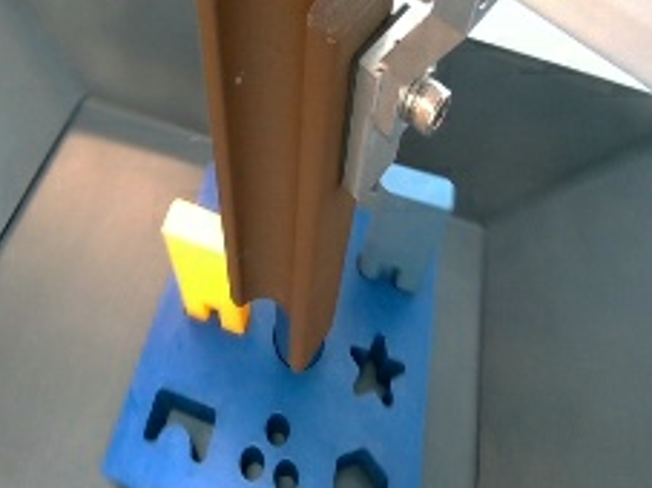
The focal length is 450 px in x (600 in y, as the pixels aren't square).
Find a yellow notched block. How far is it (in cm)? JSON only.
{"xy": [191, 233], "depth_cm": 30.2}
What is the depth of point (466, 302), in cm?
44.5
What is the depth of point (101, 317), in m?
0.435
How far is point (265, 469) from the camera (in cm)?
33.2
